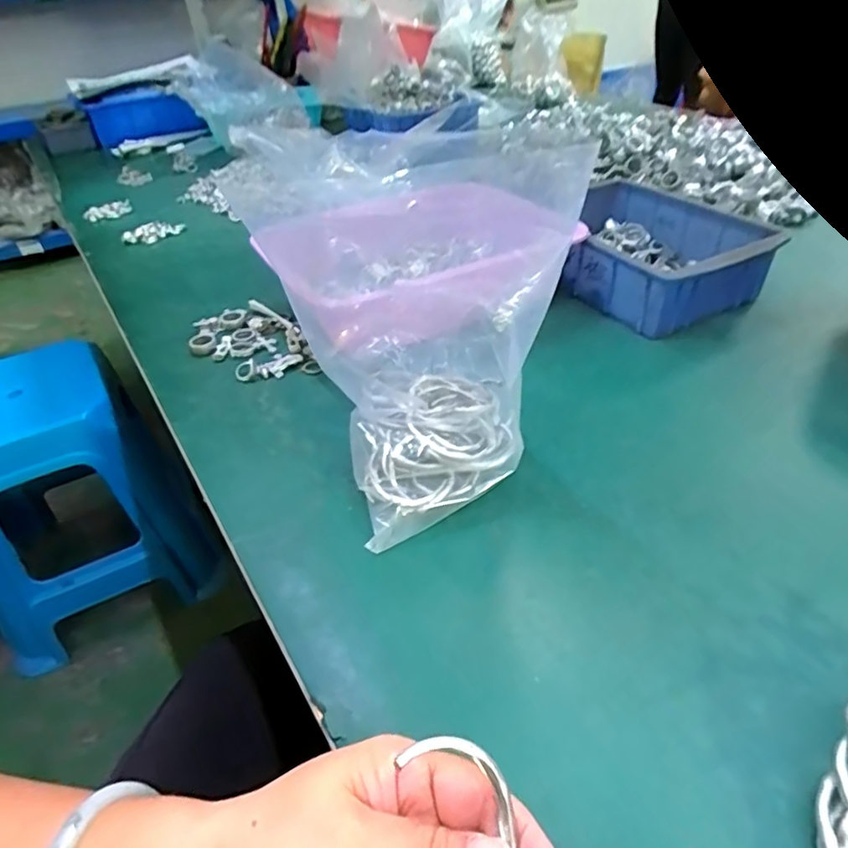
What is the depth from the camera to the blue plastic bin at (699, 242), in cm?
64.1
